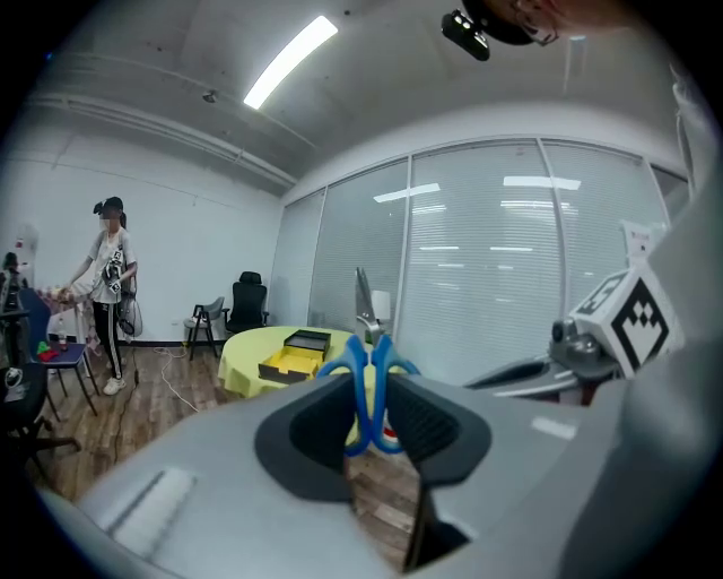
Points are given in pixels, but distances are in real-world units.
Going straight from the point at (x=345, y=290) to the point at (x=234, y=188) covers 252 cm.
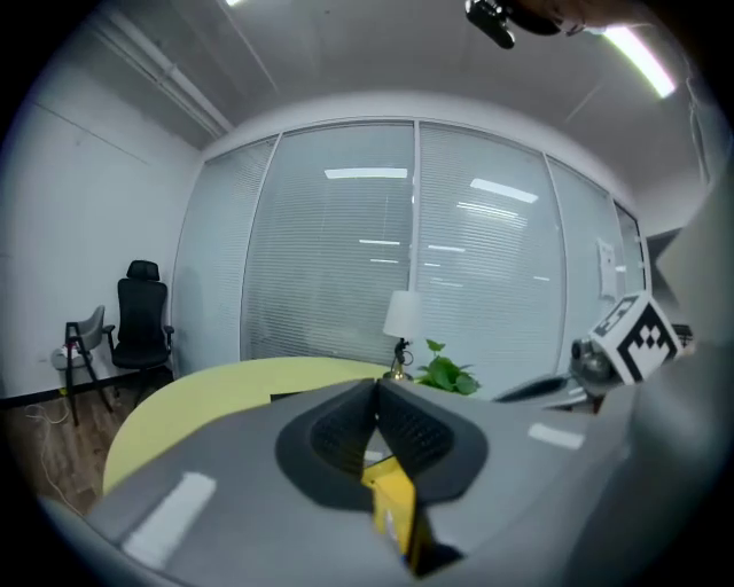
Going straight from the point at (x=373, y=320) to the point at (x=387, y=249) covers 40 cm.
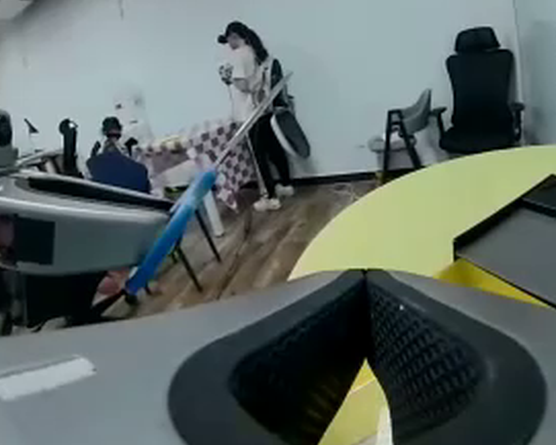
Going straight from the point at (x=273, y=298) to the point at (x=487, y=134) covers 222 cm.
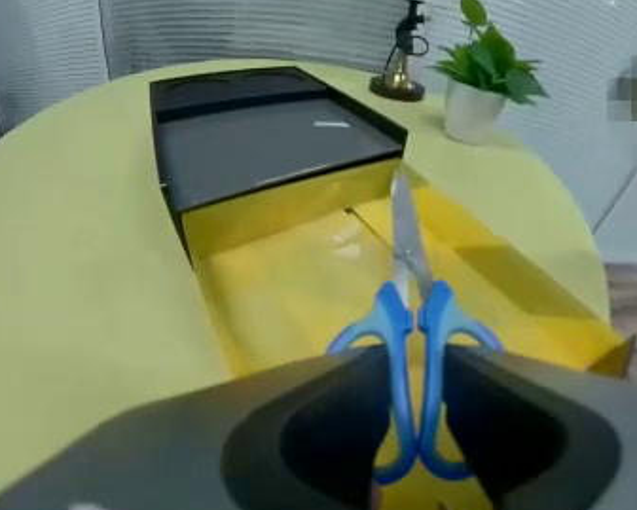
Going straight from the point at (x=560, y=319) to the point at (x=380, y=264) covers 14 cm.
